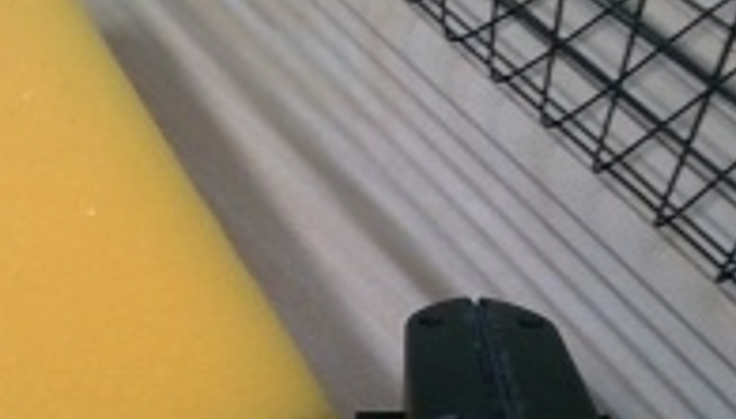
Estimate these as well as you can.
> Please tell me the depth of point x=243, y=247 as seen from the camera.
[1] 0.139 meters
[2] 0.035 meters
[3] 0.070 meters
1
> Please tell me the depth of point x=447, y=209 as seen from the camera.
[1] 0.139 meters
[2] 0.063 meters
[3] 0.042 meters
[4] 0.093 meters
1
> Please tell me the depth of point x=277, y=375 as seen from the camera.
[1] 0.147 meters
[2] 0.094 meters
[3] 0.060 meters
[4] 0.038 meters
2
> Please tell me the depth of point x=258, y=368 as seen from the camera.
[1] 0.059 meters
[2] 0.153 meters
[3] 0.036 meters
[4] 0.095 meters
4
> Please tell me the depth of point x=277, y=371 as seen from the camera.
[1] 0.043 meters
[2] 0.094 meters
2
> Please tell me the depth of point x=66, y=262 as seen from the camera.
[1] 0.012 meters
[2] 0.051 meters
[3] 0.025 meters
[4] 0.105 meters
4
